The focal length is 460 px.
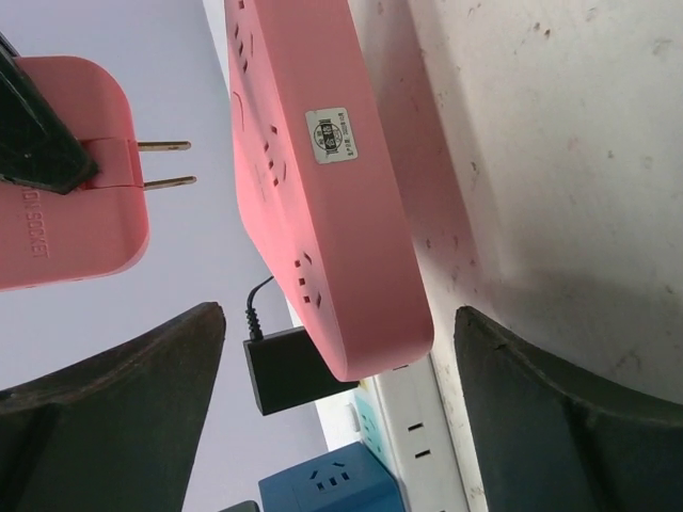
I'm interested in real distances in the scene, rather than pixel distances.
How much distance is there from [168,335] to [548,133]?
0.10 meters

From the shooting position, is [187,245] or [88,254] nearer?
[88,254]

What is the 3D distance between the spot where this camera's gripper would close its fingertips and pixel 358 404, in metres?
0.11

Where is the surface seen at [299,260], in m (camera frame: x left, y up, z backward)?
(0.014, -0.002, -0.158)

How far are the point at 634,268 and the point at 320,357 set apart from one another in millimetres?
153

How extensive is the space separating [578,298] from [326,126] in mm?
83

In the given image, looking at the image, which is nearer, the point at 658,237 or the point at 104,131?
the point at 658,237

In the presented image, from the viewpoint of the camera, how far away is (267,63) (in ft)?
0.43

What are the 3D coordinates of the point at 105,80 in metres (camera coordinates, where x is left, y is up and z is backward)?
(0.069, 0.052, -0.137)

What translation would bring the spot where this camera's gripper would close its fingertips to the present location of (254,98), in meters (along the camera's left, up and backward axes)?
(0.027, 0.070, -0.003)

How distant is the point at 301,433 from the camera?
0.64m

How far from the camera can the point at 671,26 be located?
0.08 m

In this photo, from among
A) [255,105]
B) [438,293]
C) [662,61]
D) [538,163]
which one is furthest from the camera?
[438,293]

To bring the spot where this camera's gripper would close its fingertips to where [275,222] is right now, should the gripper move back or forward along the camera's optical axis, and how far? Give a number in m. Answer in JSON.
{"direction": "forward", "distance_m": 0.024}

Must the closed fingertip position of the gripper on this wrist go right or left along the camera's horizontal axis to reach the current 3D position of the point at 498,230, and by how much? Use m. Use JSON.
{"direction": "right", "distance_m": 0.049}

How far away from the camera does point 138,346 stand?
10.5cm

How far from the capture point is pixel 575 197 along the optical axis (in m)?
0.11

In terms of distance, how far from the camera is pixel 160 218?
2.198 feet

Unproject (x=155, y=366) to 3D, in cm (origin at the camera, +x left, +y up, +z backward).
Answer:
(4.0, -2.4, -9.9)

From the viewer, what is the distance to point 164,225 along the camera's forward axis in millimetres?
669

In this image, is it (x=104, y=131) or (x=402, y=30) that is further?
(x=402, y=30)

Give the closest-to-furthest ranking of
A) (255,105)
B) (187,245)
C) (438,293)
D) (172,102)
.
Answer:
(255,105) < (438,293) < (187,245) < (172,102)

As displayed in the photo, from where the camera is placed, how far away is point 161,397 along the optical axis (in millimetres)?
102

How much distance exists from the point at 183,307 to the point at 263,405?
1.539ft

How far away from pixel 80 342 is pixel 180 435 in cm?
57.7

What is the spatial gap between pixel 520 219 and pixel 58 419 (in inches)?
4.56

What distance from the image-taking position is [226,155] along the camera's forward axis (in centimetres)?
72.0
